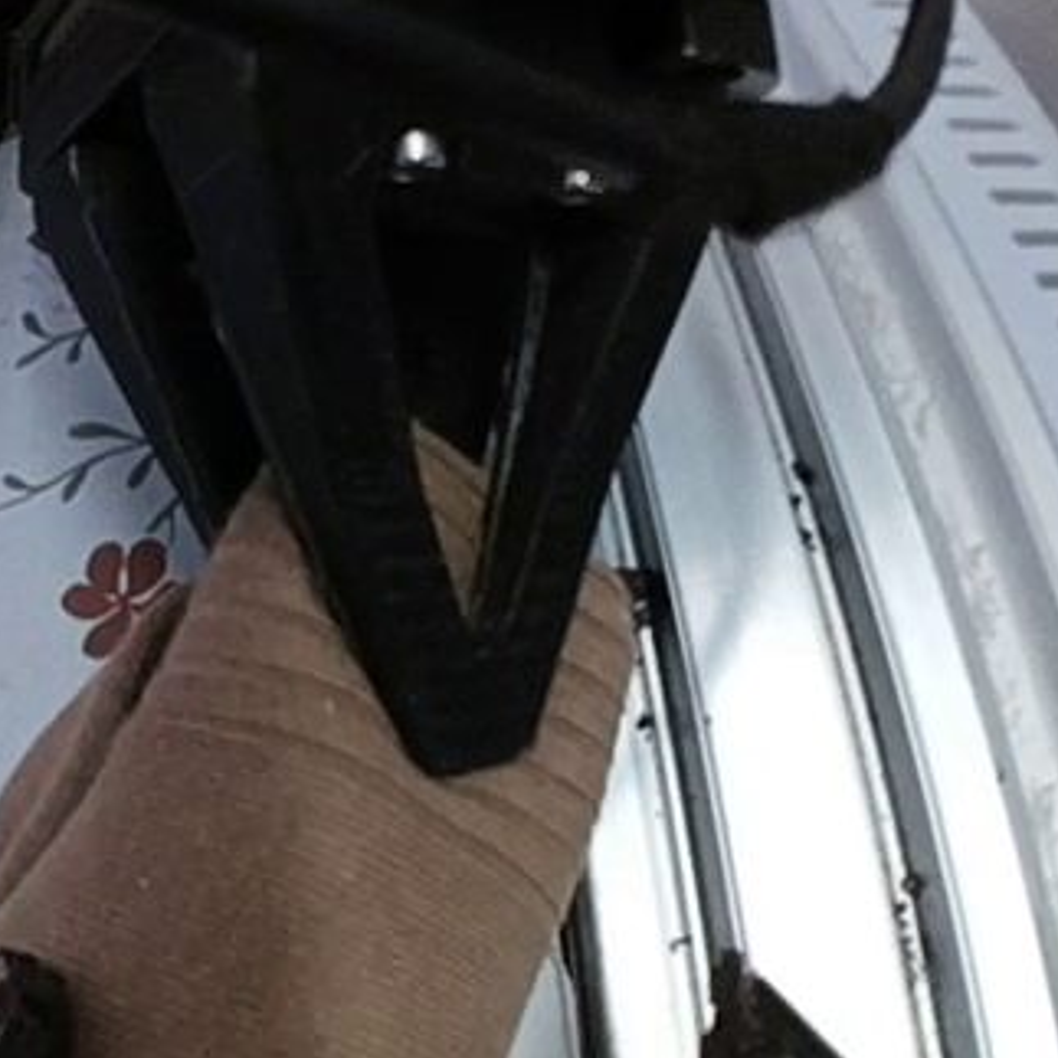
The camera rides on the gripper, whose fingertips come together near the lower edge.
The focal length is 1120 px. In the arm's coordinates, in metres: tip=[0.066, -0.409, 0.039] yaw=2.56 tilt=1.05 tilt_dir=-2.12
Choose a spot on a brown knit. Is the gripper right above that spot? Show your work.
Brown knit: at (296, 928)
Spot straight below the gripper: (387, 1034)
Offset right in the image: about -0.008 m
Offset up in the image: about 0.009 m
Image right, in the arm's axes = (cos(yaw), sin(yaw)) = (cos(2.56), sin(2.56)) = (-0.836, 0.549)
Image up, in the arm's axes = (-sin(yaw), cos(yaw)) = (-0.549, -0.836)
Move = offset right * image right + offset up * image up = -0.008 * (-0.836, 0.549) + 0.009 * (-0.549, -0.836) = (0.002, -0.012) m
New position = tip + move = (0.066, -0.409) + (0.002, -0.012) = (0.068, -0.421) m
Length of the move = sqrt(0.002^2 + (-0.012)^2) = 0.012 m
Lined up (within 0.02 m)? 0.012 < 0.02, so yes
